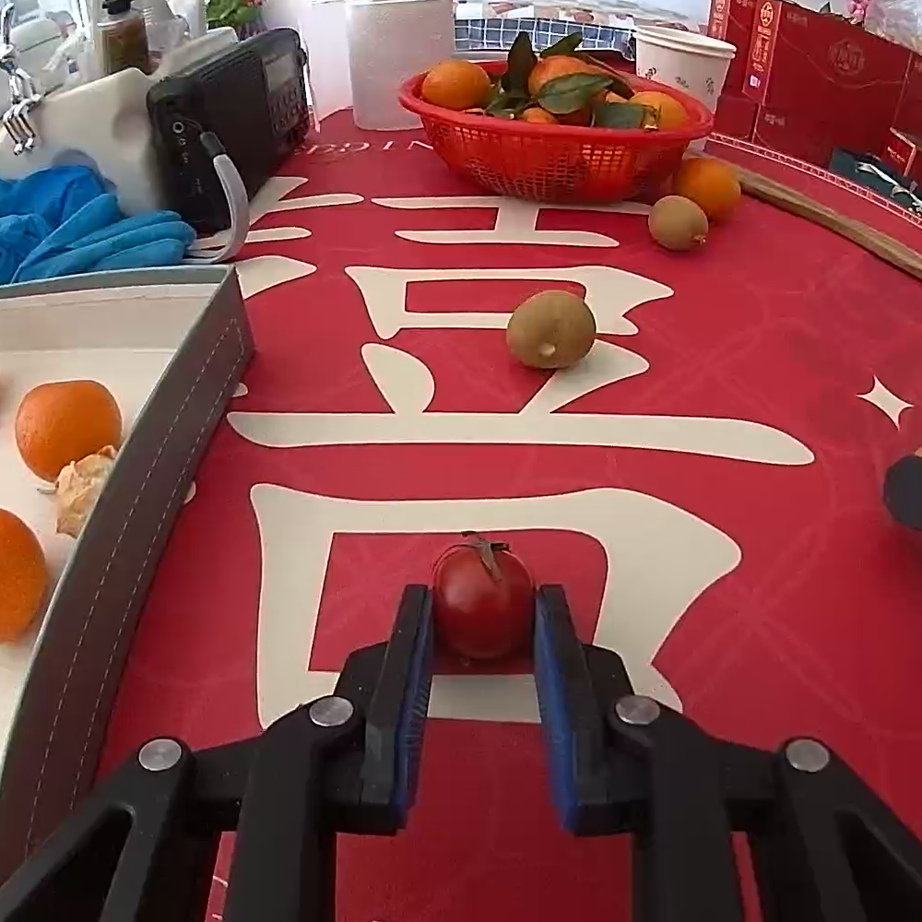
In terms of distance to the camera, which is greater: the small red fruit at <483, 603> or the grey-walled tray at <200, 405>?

the grey-walled tray

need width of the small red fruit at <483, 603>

2.1 cm

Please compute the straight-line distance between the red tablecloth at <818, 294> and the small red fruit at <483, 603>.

22.1 cm

